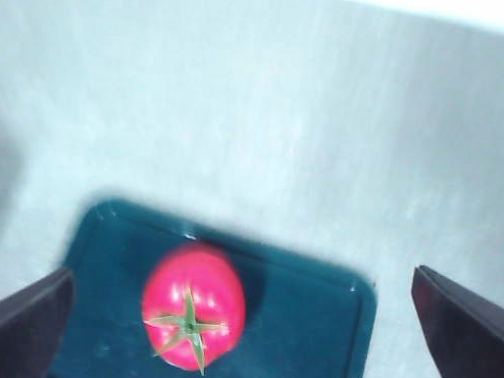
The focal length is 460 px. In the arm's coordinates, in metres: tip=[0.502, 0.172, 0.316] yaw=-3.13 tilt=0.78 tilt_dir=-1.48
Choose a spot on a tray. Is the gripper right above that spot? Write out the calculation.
Tray: pixel (315, 336)
Going straight down, the gripper lands at: (264, 342)
Gap right in the picture ≈ 0.042 m
Gap up in the picture ≈ 0.005 m
Picture right, in the arm's axes = (cos(yaw), sin(yaw)) = (cos(-3.13), sin(-3.13)) = (-1.000, -0.012)
Picture up, in the arm's axes = (-sin(yaw), cos(yaw)) = (0.012, -1.000)
Move = gap right × picture right + gap up × picture up = 0.042 × (-1.000, -0.012) + 0.005 × (0.012, -1.000) = (-0.042, -0.006) m
Target = tip + move = (0.502, 0.172) + (-0.042, -0.006) = (0.460, 0.166) m
Length of the move = √((-0.042)² + (-0.006)²) = 0.042 m
Lined up (within 0.02 m)? 0.042 ≥ 0.02, so no
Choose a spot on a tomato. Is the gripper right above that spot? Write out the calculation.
Tomato: pixel (194, 306)
Going straight down, the gripper lands at: (264, 342)
Gap right in the picture ≈ -0.048 m
Gap up in the picture ≈ 0.019 m
Picture right, in the arm's axes = (cos(yaw), sin(yaw)) = (cos(-3.13), sin(-3.13)) = (-1.000, -0.012)
Picture up, in the arm's axes = (-sin(yaw), cos(yaw)) = (0.012, -1.000)
Move = gap right × picture right + gap up × picture up = -0.048 × (-1.000, -0.012) + 0.019 × (0.012, -1.000) = (0.048, -0.018) m
Target = tip + move = (0.502, 0.172) + (0.048, -0.018) = (0.550, 0.154) m
Length of the move = √(0.048² + (-0.018)²) = 0.051 m
Lined up (within 0.02 m)? 0.051 ≥ 0.02, so no
